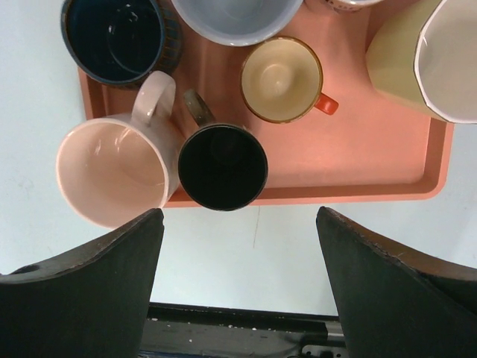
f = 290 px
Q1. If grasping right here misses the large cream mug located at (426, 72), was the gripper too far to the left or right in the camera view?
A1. left

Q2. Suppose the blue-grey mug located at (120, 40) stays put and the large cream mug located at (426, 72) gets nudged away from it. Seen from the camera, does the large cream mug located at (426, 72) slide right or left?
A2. right

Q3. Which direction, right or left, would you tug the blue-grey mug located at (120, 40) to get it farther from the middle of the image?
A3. left

